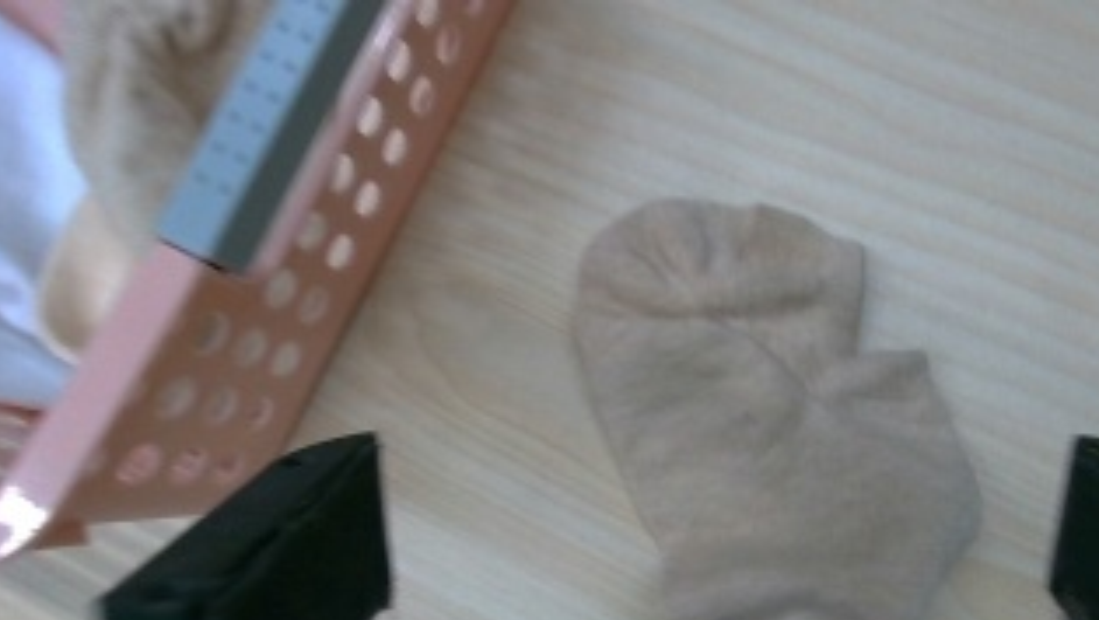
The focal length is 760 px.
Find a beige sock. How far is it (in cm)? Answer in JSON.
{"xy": [782, 439], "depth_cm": 19.8}
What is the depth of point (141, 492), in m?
0.157
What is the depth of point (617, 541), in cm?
19.9
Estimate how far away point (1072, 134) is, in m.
0.202
